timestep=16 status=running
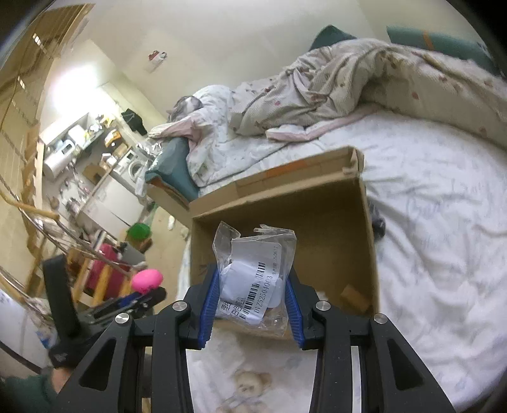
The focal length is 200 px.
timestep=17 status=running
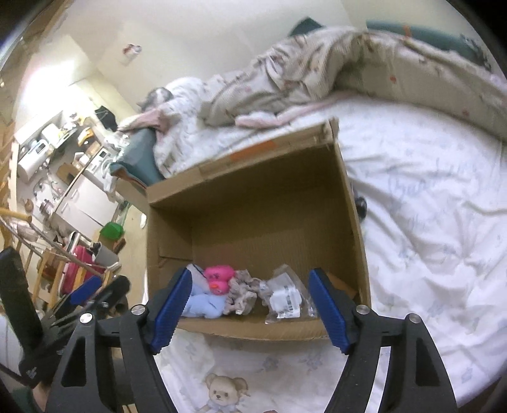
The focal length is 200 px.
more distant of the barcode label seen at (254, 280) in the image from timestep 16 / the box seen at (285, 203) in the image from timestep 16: box
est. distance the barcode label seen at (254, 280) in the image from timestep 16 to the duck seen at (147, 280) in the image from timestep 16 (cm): 17.3
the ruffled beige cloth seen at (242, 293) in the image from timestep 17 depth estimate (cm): 25.0
